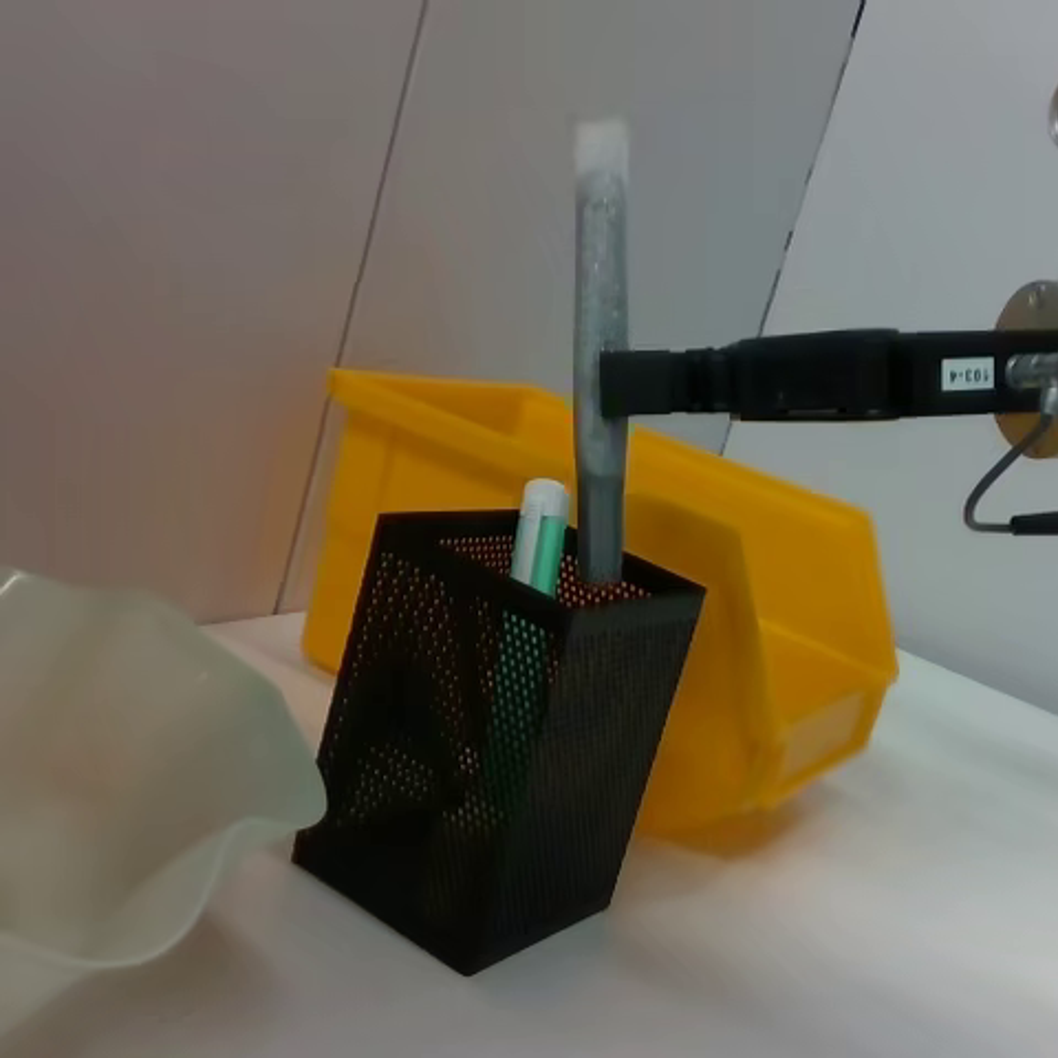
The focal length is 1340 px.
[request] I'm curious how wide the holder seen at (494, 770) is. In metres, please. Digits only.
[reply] 0.097
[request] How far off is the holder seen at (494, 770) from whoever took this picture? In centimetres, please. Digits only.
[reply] 36.1
